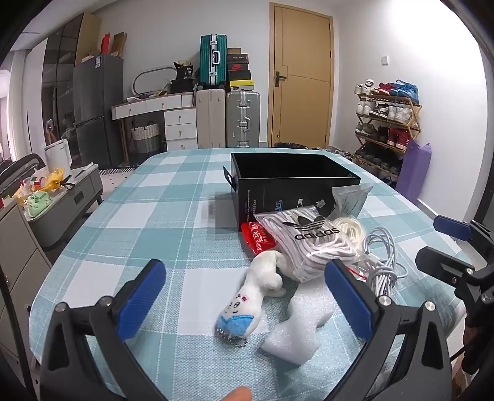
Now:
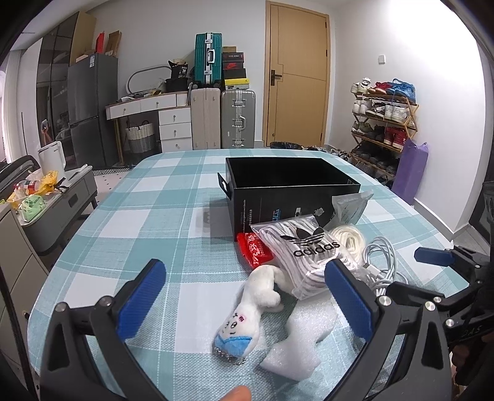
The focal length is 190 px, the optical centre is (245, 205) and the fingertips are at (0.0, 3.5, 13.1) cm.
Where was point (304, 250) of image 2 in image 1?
[305, 235]
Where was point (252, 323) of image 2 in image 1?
[254, 303]
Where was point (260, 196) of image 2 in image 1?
[264, 187]
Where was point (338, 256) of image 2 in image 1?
[338, 241]
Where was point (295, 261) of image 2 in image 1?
[296, 245]
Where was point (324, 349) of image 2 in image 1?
[325, 334]
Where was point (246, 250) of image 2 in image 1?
[250, 238]
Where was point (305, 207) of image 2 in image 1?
[307, 199]
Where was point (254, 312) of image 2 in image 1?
[256, 293]
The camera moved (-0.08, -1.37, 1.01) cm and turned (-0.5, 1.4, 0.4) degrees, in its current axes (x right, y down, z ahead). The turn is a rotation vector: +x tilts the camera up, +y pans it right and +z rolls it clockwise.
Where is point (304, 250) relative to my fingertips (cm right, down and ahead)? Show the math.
Match in image 1: (305, 235)
Lens distortion: too large to triangulate
Estimated depth ≈ 15.0 cm
Right of the camera ≈ 4.9 cm
Down from the camera ≈ 3.8 cm
Offset = (right, down, depth) − fingertips = (4.9, 3.8, 15.0) − (0.0, 3.5, 13.1) = (4.9, 0.3, 1.9) cm
If I closed now, would that point be between the fingertips? no
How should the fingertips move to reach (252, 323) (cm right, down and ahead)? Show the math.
Match in image 1: (254, 303)
Lens distortion: too large to triangulate
Estimated depth ≈ 11.7 cm
Right of the camera ≈ 0.5 cm
Down from the camera ≈ 8.5 cm
Offset = (right, down, depth) − fingertips = (0.5, 8.5, 11.7) − (0.0, 3.5, 13.1) = (0.5, 5.0, -1.4) cm
If I closed now, would that point be between the fingertips? no
